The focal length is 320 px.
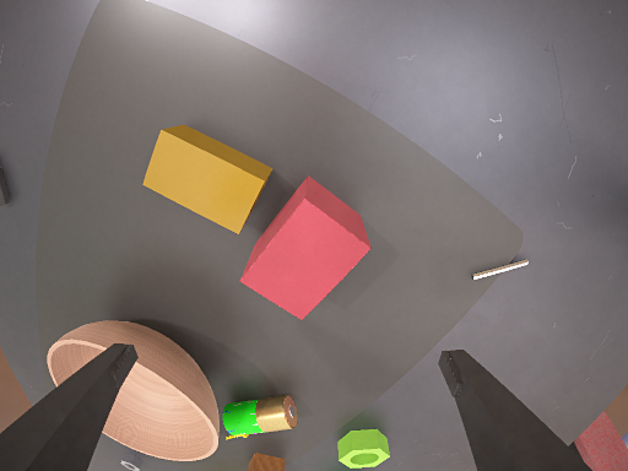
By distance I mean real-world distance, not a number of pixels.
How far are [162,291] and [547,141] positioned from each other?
0.787 ft

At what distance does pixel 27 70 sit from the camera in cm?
11.8

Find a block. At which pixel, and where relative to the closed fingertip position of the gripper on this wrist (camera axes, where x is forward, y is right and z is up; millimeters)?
[306,249], offset (37, 6, 30)

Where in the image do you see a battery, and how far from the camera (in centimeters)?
[260,416], 19.2 centimeters

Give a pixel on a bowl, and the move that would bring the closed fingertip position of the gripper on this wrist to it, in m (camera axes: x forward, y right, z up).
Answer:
[144,396], offset (0.122, -0.128, -0.094)

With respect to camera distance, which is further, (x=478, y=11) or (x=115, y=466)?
(x=115, y=466)

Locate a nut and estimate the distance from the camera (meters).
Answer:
[363,444], 0.218 meters

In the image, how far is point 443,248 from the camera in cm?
16.1

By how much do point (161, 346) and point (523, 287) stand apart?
223mm

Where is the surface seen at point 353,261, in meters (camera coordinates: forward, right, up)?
(0.122, 0.016, -0.010)

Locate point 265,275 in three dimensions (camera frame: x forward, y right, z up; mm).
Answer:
(125, -20, -16)

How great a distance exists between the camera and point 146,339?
0.494 ft

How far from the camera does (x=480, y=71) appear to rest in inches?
4.85

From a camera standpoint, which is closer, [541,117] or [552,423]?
[541,117]

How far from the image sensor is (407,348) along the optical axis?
0.19m

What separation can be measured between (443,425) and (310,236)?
0.778 feet

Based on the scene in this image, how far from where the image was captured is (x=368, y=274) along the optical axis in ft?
0.55

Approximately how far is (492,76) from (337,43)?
77 millimetres

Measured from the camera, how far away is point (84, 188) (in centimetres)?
14.9

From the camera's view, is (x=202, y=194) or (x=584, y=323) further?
(x=584, y=323)

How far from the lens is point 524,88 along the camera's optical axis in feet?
0.41
